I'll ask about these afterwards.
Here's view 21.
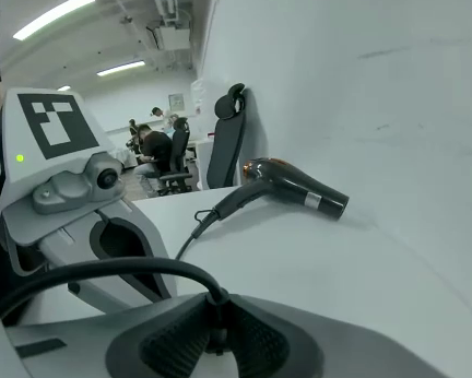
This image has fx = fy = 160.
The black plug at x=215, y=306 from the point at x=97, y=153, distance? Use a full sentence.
The segment joining the black plug at x=215, y=306 and the point at x=97, y=153 has a length of 13.5cm.
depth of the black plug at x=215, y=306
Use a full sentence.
Measured from the camera, the black plug at x=215, y=306 is 8.6cm away.
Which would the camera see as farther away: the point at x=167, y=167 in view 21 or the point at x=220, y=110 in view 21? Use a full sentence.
Measured from the camera, the farther of the point at x=167, y=167 in view 21 and the point at x=220, y=110 in view 21 is the point at x=167, y=167 in view 21.
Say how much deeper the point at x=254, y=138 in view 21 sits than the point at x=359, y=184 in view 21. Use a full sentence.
The depth of the point at x=254, y=138 in view 21 minus the depth of the point at x=359, y=184 in view 21 comes out to 56.8cm.
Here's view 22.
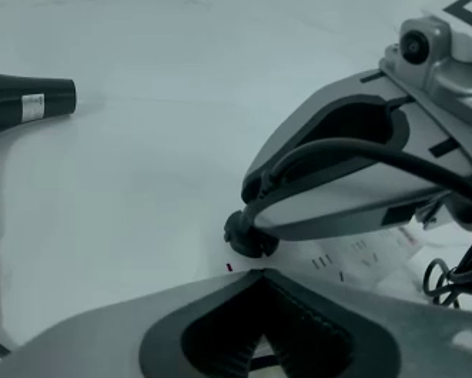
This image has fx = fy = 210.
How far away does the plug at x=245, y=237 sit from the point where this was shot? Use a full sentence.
In camera coordinates, the plug at x=245, y=237 has a depth of 12.4cm.
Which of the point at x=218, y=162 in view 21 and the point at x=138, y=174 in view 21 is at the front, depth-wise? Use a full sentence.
Comparing the point at x=218, y=162 in view 21 and the point at x=138, y=174 in view 21, the smaller distance from the camera belongs to the point at x=218, y=162 in view 21.
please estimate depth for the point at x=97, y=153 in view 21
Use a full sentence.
The distance between the lens and the point at x=97, y=153 in view 21 is 9.8cm.
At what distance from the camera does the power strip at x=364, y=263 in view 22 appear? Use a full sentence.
The estimated depth of the power strip at x=364, y=263 in view 22 from the camera is 14.5cm.
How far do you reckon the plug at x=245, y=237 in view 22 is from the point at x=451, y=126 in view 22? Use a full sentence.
As the crow flies, the plug at x=245, y=237 in view 22 to the point at x=451, y=126 in view 22 is 11.8cm.
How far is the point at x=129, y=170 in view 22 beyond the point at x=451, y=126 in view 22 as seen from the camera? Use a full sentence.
The depth of the point at x=129, y=170 in view 22 exceeds that of the point at x=451, y=126 in view 22 by 14.0cm.
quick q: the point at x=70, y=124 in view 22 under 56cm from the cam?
yep
